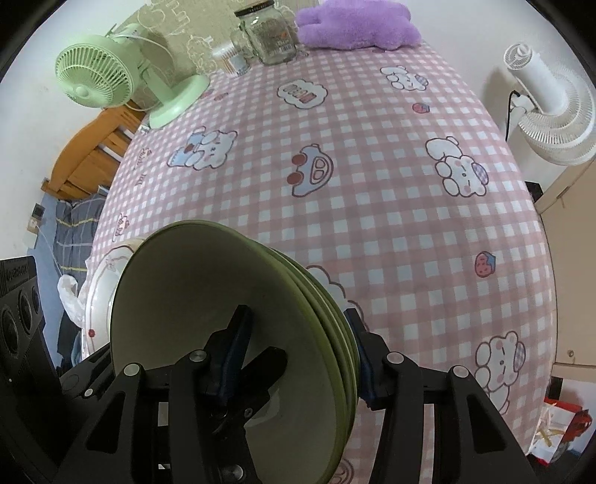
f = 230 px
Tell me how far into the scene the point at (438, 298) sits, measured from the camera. 157 mm.
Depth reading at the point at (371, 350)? 82 mm.
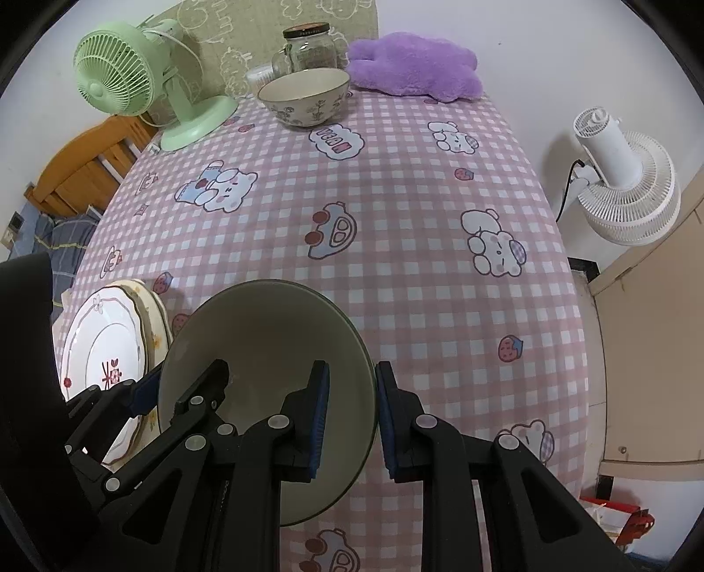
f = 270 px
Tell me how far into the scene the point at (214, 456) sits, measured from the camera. 64 mm.
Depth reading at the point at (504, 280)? 217 mm.
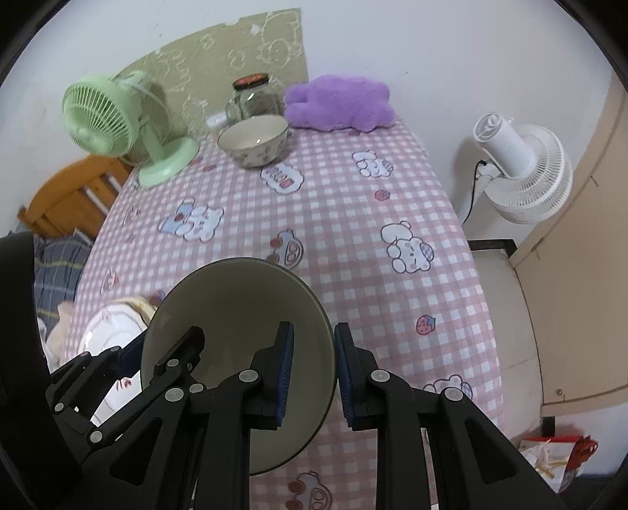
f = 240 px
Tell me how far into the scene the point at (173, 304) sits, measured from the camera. 139 mm.
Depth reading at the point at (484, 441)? 43 mm.
